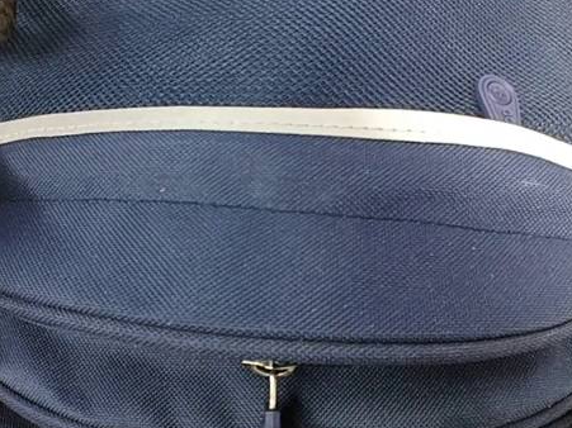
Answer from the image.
Tell me the distance from the viewpoint to pixel 520,22. Roughly is fine. Relative to the camera, pixel 520,22 sits at a depth of 13 cm.
How far off is pixel 80,364 from whoever took this picture? Roughly is fine. In this image, the depth of pixel 80,364 is roughly 10 cm.
please estimate depth for pixel 521,334
Roughly is fine. The depth of pixel 521,334 is 9 cm.
Determine whether pixel 254,132 is located at a distance greater than 19 cm from the camera. no
Say the depth of pixel 566,103. Roughly is fine. In this image, the depth of pixel 566,103 is roughly 11 cm.
